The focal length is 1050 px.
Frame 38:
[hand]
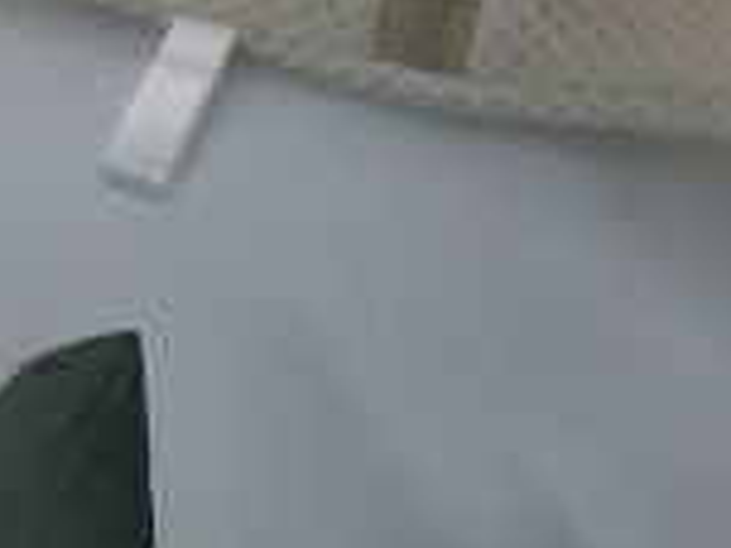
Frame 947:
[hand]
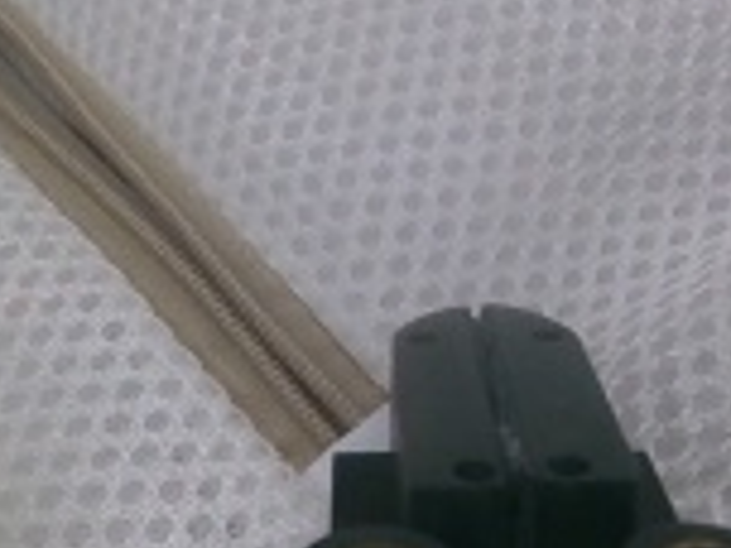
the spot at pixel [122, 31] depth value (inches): 5.6
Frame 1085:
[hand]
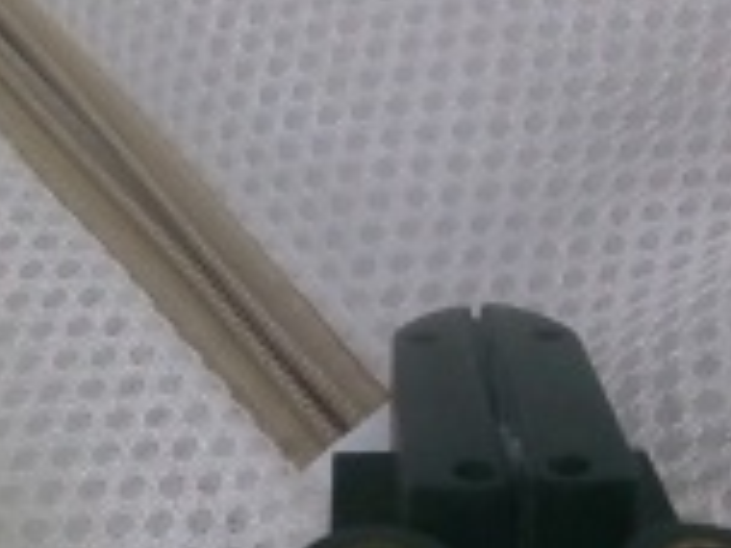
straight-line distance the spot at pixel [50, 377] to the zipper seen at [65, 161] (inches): 1.6
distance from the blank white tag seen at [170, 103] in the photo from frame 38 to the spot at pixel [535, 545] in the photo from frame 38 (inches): 3.6
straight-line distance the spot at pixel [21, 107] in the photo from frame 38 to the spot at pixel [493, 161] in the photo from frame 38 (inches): 3.1
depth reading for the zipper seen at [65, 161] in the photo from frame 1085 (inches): 5.2
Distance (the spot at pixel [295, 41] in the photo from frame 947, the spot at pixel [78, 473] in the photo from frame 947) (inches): 2.4
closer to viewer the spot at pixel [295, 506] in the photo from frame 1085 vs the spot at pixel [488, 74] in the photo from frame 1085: spot at pixel [295, 506] in the photo from frame 1085
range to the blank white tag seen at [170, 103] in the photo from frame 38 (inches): 6.8
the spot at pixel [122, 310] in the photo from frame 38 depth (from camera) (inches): 6.2
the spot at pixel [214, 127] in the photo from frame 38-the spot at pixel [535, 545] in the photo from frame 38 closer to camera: spot at pixel [535, 545] in the photo from frame 38
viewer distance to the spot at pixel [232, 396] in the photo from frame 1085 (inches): 4.0
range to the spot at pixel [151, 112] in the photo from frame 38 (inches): 6.8
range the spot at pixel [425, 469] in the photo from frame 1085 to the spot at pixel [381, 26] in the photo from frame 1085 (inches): 2.9
